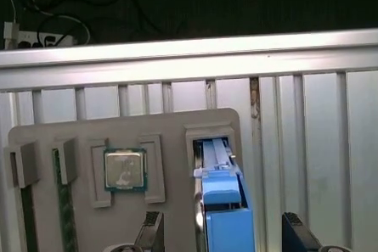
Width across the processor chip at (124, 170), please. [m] 0.037 meters
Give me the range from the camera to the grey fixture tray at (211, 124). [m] 0.298 meters
